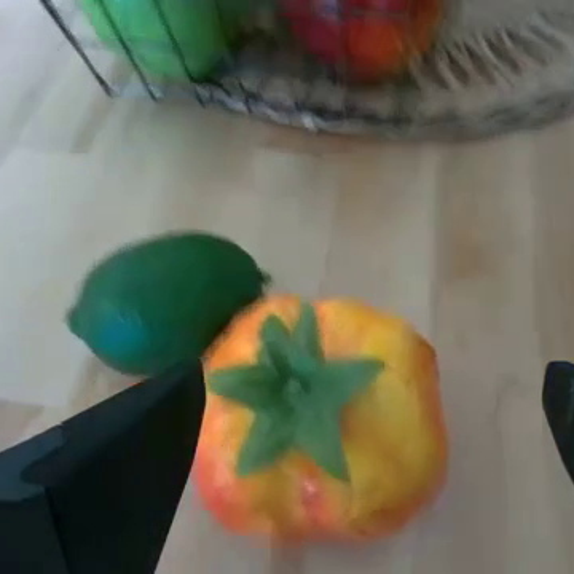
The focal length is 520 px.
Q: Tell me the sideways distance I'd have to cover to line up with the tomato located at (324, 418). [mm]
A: About 11 mm to the left.
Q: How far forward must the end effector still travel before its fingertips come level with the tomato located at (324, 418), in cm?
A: Around 1.3 cm forward.
